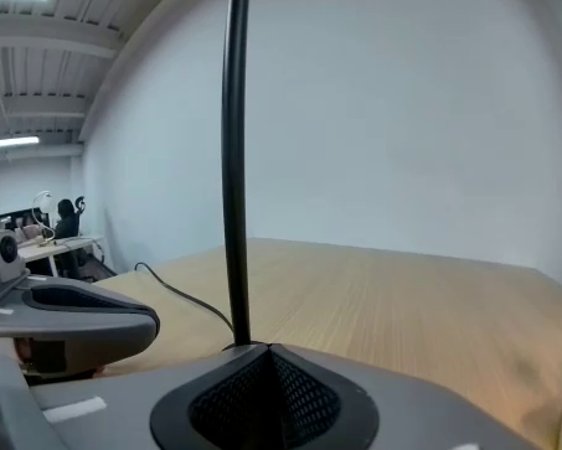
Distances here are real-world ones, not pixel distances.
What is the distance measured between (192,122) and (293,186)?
0.709 metres

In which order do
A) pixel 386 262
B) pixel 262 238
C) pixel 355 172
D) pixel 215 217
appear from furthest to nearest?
pixel 215 217
pixel 262 238
pixel 355 172
pixel 386 262

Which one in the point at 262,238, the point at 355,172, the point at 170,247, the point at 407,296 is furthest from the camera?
the point at 170,247

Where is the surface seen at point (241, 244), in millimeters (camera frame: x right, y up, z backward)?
(-21, -10, -97)

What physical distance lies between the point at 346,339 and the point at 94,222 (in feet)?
10.882

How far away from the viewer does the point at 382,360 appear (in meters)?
0.125

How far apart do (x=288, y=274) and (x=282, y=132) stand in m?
0.506

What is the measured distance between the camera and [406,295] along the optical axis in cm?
23.1

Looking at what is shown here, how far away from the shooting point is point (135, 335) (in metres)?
0.076

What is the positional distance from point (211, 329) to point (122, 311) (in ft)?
0.366

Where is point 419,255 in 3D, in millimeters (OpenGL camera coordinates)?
(357, -69, -419)

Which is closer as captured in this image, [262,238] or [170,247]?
[262,238]

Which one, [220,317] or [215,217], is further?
[215,217]

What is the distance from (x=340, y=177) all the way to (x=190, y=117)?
86.6 centimetres

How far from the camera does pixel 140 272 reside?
0.333 metres

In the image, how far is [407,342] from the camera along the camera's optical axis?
142 millimetres

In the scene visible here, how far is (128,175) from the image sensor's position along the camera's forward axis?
1.318m

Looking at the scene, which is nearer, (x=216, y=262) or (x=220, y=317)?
(x=220, y=317)

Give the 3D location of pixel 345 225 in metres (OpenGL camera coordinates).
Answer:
(0.199, 0.003, -0.568)

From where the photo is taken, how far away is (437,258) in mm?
395

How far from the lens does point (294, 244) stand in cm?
56.0

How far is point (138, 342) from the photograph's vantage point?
0.250ft

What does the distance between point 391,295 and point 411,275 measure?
106mm
